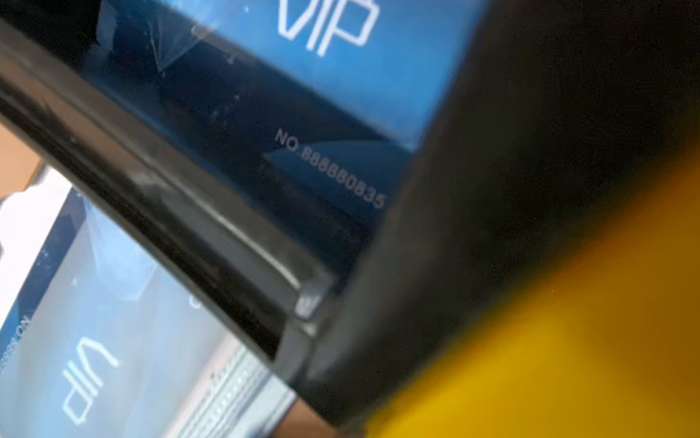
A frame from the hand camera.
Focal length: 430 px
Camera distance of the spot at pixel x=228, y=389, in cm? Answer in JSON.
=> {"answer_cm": 8.9}
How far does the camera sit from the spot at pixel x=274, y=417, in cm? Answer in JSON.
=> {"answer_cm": 9.1}
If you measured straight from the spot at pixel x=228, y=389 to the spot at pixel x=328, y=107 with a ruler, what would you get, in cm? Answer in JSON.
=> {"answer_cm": 6.0}
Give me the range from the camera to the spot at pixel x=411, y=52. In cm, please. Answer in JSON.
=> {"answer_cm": 7.9}
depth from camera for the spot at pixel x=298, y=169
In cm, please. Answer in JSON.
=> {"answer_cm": 9.1}
